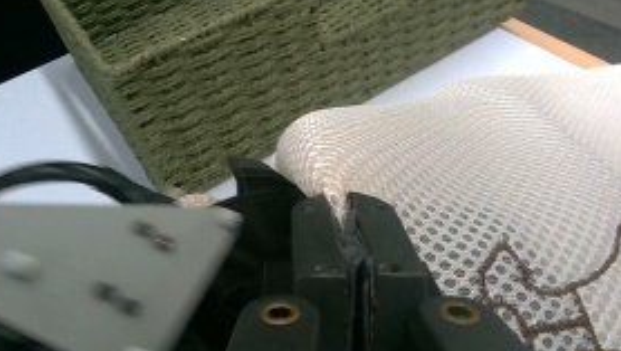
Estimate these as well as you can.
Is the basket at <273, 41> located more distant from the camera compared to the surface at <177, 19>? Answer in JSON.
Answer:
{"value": false}
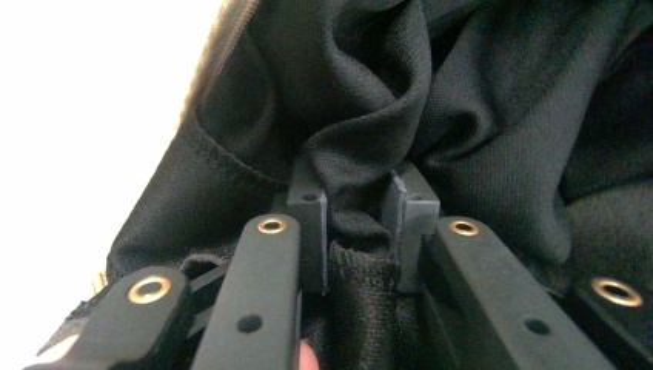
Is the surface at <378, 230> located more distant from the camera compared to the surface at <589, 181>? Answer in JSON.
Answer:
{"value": false}
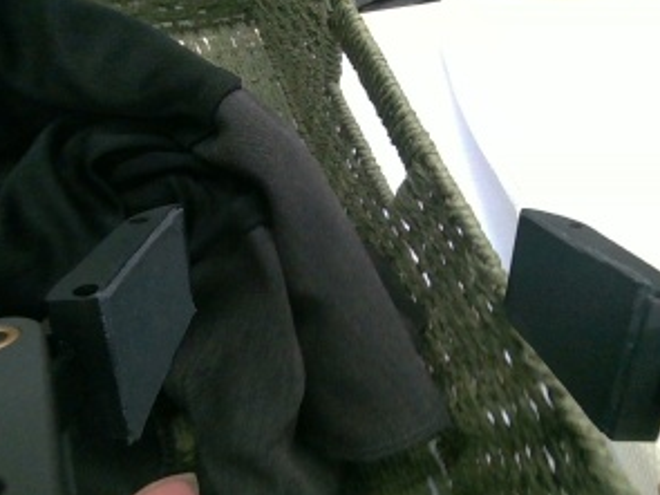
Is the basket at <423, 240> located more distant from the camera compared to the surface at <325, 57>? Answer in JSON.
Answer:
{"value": false}
